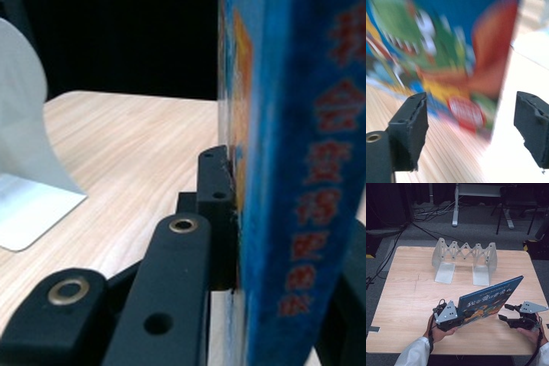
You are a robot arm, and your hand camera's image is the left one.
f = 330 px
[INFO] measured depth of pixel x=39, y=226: 326 millimetres
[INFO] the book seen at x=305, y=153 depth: 40 millimetres
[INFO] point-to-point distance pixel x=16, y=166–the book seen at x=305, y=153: 407 millimetres
